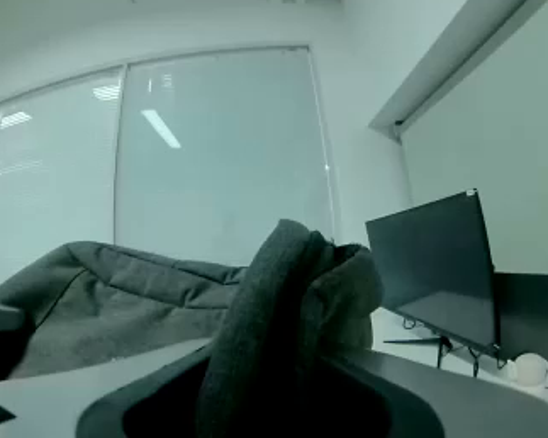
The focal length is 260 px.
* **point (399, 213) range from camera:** 0.77m.
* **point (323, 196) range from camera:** 1.29m.
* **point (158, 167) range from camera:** 1.25m.
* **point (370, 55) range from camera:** 1.15m.
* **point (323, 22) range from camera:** 1.39m.
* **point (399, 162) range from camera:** 1.29m.
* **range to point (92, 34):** 1.29m.
